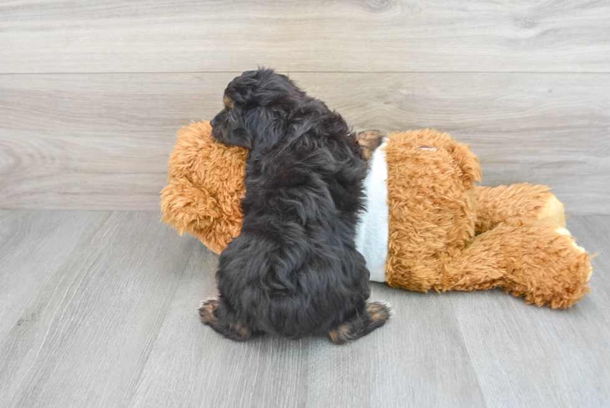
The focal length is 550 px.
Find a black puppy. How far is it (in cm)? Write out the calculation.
Pixel: (292, 218)
Opposite edges: (279, 75), (302, 334)
Size in the image = √((302 - 279)² + (334 - 75)²) = 260 px
Actual size ≈ 27.5 cm
Depth = focal length × actual size / size in the image = 550 × 27.5 / 260 = 58.2 cm
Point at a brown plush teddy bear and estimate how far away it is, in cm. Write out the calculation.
Pixel: (407, 218)
Opposite edges: (170, 171), (587, 255)
Size in the image = √((587 - 170)² + (255 - 171)²) = 425 px
Actual size ≈ 50.7 cm
Depth = focal length × actual size / size in the image = 550 × 50.7 / 425 = 65.6 cm
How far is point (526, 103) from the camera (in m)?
0.758
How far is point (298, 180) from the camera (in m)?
0.570
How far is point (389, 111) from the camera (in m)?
0.767
